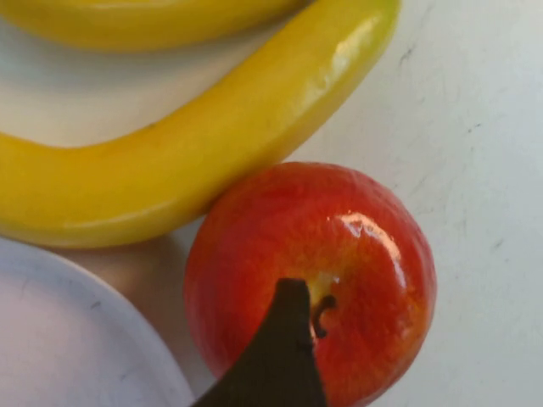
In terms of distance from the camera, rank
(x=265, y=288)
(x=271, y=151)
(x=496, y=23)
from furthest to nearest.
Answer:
(x=496, y=23) > (x=271, y=151) > (x=265, y=288)

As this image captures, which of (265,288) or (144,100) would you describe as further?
(144,100)

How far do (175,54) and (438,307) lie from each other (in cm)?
14.5

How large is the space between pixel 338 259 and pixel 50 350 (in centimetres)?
13.2

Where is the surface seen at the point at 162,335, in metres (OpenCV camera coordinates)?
(-0.043, 0.050, 0.207)

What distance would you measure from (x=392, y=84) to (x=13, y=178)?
0.143 meters

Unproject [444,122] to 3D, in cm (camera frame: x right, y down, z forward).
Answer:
(6.9, -3.4, 20.2)

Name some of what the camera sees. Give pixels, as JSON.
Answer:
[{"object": "red apple", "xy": [310, 275]}]

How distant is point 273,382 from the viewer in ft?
0.226

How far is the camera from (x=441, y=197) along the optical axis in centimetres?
20.3

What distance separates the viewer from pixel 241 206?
14.8cm

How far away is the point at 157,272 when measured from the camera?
0.207m

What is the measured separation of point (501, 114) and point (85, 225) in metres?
0.160

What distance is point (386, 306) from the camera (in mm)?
138

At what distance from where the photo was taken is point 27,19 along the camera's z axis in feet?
0.586

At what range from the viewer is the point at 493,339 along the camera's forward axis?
0.668ft

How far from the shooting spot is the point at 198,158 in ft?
0.559

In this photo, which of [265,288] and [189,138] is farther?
[189,138]
